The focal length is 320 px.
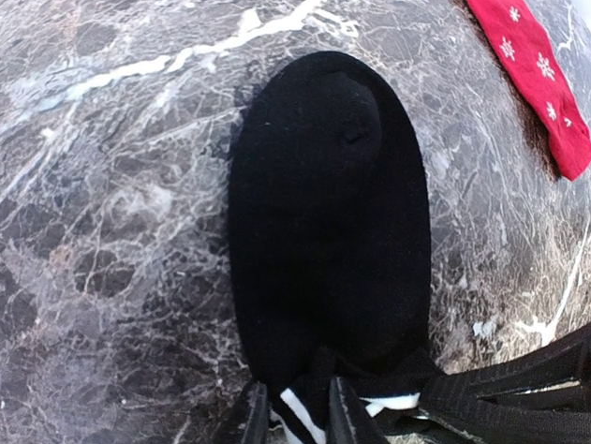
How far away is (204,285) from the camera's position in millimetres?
94

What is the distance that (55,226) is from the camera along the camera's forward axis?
0.081 metres

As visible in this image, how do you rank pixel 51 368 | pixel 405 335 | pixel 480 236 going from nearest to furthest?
1. pixel 51 368
2. pixel 405 335
3. pixel 480 236

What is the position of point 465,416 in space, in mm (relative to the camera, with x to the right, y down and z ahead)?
(52, 59, 76)

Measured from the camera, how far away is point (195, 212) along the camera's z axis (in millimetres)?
95

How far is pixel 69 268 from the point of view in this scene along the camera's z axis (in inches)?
3.22

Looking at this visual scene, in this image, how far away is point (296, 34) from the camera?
112mm

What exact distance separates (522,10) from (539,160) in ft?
0.363

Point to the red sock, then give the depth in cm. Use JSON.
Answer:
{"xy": [536, 81], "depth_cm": 15.1}

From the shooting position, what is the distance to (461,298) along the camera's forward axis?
0.405ft

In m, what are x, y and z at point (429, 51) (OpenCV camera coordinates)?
(0.065, -0.082, 0.132)

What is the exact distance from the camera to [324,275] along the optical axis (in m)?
0.104

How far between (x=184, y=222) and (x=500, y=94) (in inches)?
6.89

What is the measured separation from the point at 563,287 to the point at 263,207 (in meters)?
0.195

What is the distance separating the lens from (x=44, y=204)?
0.081 m

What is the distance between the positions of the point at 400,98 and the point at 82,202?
0.125m

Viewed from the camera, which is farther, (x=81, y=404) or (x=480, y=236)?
(x=480, y=236)

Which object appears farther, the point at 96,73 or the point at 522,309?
the point at 522,309

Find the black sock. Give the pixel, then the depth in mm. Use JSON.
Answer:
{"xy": [330, 212], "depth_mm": 106}
